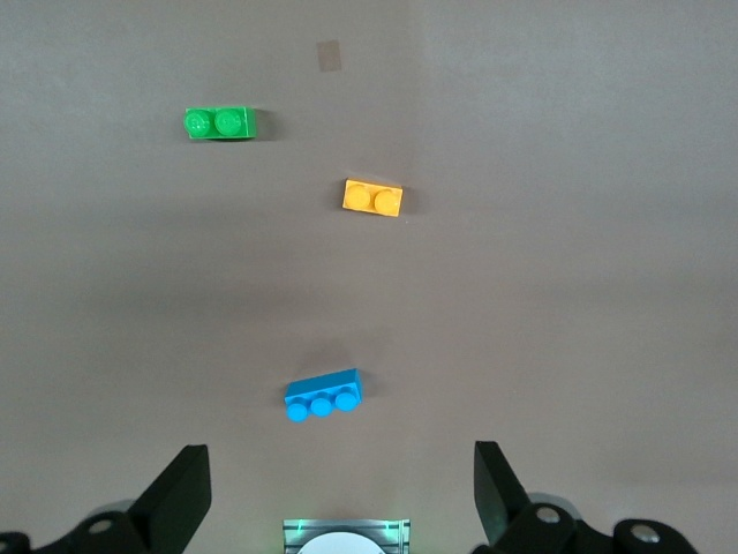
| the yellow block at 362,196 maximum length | 6.0 cm |
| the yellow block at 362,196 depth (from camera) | 48.4 cm |
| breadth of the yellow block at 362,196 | 3.3 cm |
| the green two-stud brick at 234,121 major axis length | 7.1 cm |
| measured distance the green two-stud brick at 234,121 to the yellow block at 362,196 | 15.1 cm |
